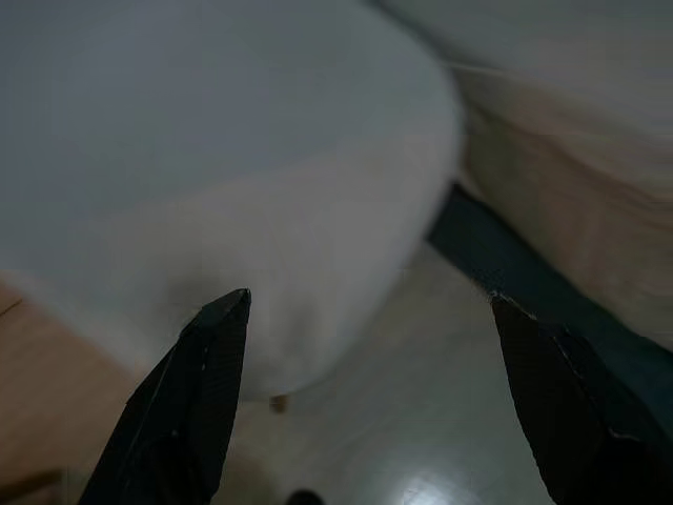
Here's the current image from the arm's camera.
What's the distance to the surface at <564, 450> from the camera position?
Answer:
7.8 cm
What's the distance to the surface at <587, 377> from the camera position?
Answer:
7.5 cm
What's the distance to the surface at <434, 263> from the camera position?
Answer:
84.3 cm
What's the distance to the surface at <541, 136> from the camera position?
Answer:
47.5 cm
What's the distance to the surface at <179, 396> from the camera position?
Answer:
7.3 cm
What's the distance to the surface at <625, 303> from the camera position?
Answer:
51.8 cm
